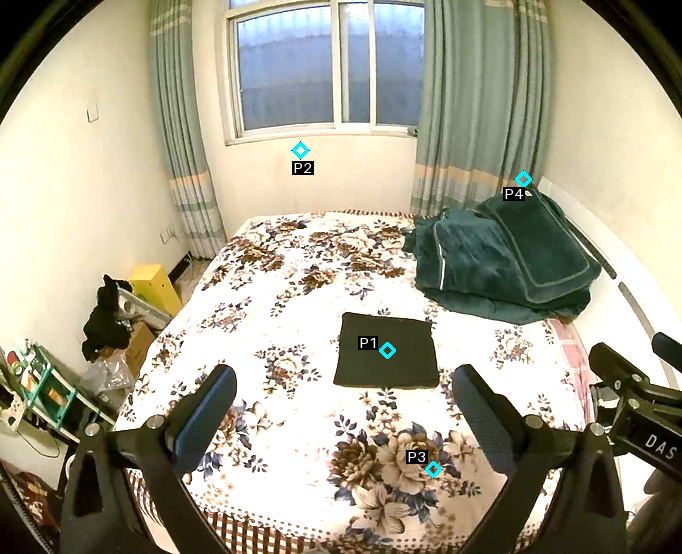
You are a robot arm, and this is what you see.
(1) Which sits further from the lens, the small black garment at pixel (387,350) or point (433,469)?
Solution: The small black garment at pixel (387,350) lies farther out.
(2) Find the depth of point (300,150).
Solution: It's 1.50 m away.
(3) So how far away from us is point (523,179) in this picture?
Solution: 1.24 m, roughly.
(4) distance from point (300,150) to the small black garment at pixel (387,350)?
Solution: Approximately 1.35 m.
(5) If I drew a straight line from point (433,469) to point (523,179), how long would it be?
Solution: roughly 1.63 m
